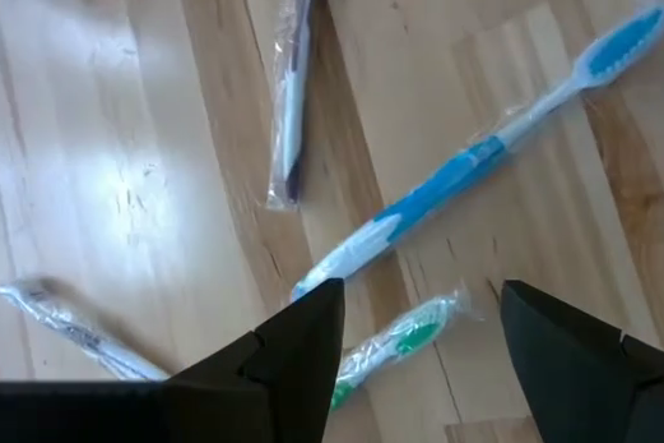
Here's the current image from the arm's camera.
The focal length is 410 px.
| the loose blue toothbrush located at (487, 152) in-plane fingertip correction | 3.0 centimeters to the right, then 2.9 centimeters up |
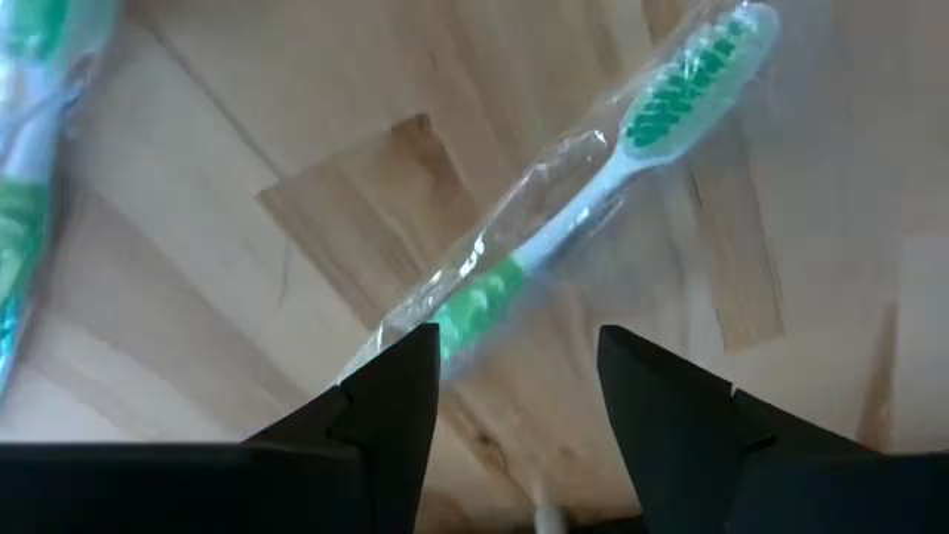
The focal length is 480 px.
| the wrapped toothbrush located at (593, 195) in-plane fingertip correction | 1.5 centimeters to the right, then 3.5 centimeters up |
